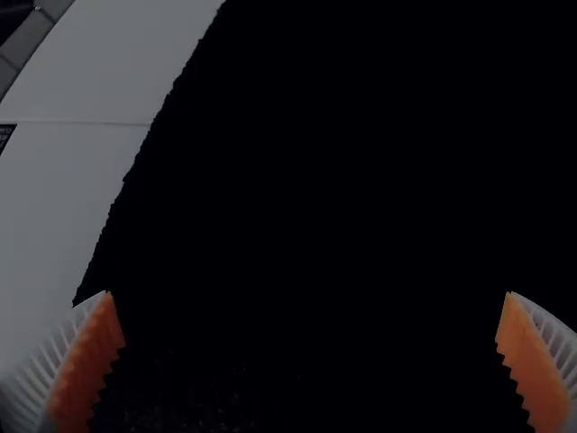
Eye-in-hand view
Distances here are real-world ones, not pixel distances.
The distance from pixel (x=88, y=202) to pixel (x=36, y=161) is 7.2 cm.
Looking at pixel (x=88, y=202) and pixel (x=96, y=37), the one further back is pixel (x=96, y=37).
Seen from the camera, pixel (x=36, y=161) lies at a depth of 30.2 cm.
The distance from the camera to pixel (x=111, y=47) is 35.3 cm.
